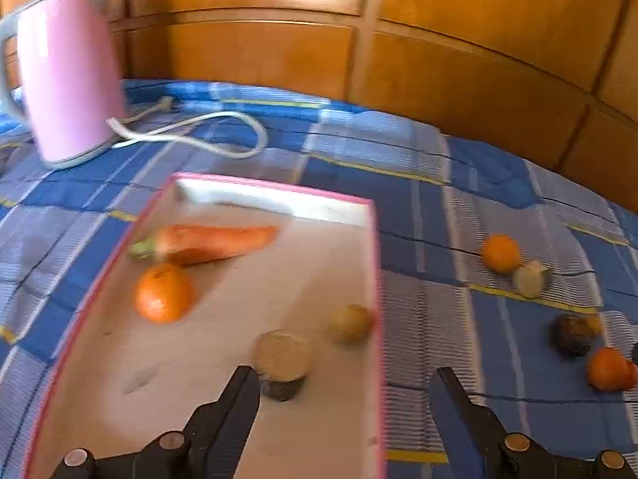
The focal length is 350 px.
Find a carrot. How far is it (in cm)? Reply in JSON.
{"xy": [175, 242], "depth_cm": 22.6}
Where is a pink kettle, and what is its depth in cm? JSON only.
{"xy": [75, 118], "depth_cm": 29.1}
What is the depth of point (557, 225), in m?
0.363
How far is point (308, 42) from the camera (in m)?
0.407
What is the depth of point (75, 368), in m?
0.160
